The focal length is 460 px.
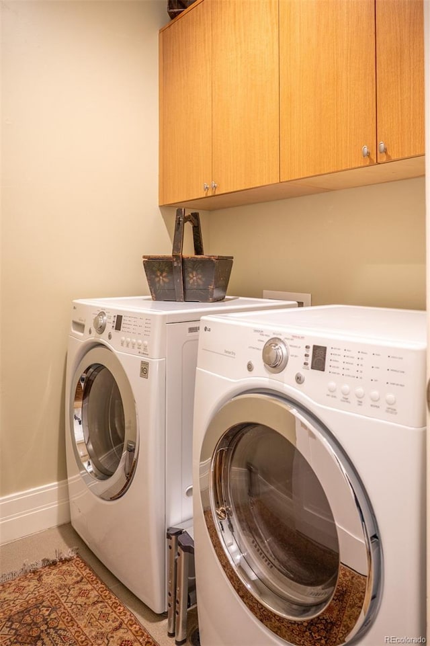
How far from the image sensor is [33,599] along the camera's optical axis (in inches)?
64.6

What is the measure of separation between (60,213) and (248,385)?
4.63 feet

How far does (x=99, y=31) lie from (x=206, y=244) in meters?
1.15

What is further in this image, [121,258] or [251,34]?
[121,258]

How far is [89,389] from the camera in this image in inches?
74.9

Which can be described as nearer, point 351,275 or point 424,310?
point 424,310

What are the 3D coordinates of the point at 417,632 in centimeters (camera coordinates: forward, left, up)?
(84, -37, -57)

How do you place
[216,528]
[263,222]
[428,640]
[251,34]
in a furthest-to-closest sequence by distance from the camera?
1. [263,222]
2. [251,34]
3. [216,528]
4. [428,640]

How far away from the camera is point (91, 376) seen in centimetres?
187

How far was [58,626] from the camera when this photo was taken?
4.95 feet

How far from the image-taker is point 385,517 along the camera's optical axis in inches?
34.3

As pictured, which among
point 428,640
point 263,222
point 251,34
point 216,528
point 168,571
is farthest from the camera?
point 263,222

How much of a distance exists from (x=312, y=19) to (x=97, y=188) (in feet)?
3.88

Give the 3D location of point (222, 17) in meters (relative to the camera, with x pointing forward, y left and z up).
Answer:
(1.95, -0.03, 1.30)

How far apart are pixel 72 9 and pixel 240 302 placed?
5.06 feet

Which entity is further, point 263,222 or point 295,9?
point 263,222

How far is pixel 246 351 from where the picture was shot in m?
1.16

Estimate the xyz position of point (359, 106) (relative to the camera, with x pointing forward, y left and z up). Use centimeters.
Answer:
(144, -45, 68)

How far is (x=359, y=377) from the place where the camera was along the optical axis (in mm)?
918

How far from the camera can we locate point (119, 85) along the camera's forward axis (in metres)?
2.25

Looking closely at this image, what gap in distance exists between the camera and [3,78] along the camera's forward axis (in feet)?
6.26

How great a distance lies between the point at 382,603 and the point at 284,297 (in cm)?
144

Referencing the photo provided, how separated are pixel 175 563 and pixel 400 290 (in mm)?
1225
